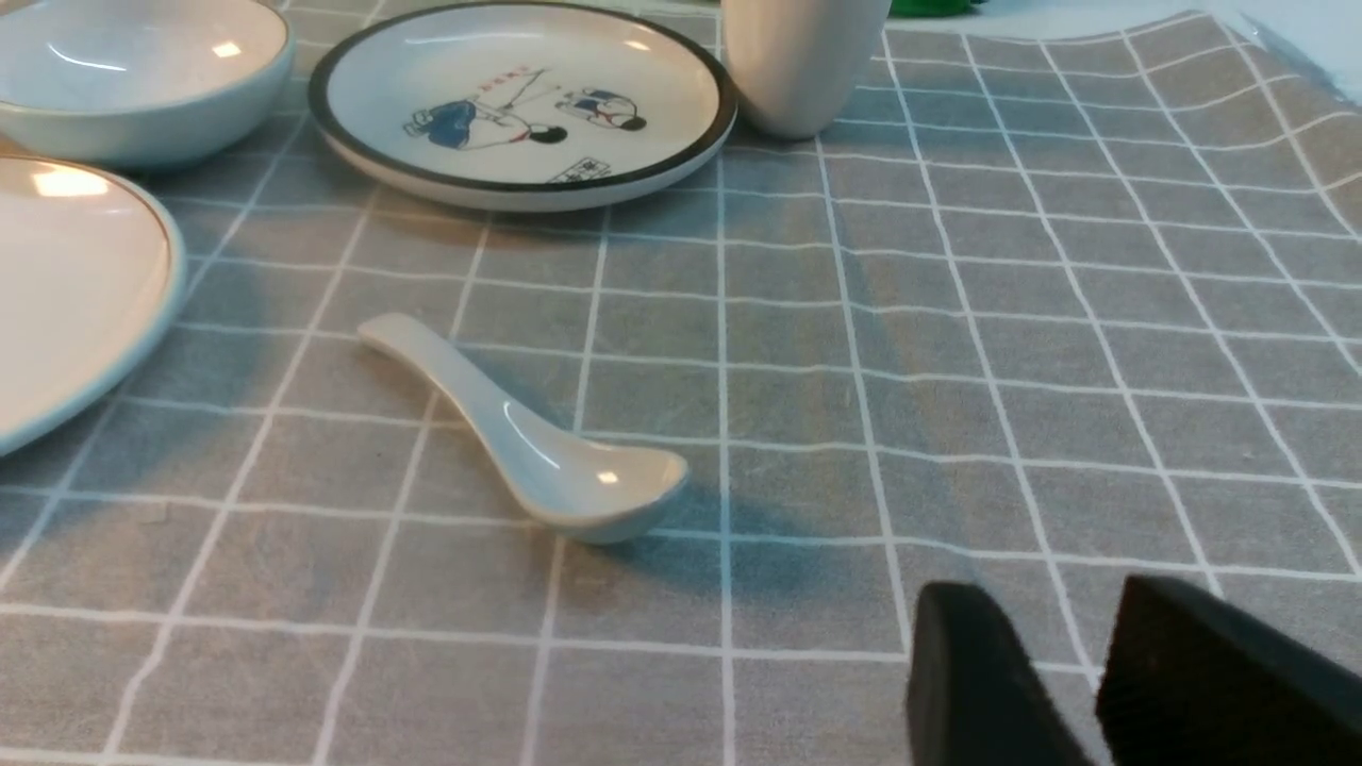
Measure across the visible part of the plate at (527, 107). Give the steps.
Physical span ≈ 18.4 cm
Opposite edges: (311, 106), (735, 106)
Span in pixels = 735 - 311 = 424 px
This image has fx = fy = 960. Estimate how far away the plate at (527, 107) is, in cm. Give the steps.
Distance from the camera = focal length * physical span / span in pixels = 960 * 18.4 / 424 = 41.7 cm
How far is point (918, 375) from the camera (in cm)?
34.9
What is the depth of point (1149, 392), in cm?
35.2
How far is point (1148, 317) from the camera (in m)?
0.387
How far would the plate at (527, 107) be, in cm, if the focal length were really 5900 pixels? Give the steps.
Distance from the camera = focal length * physical span / span in pixels = 5900 * 18.4 / 424 = 256.0 cm
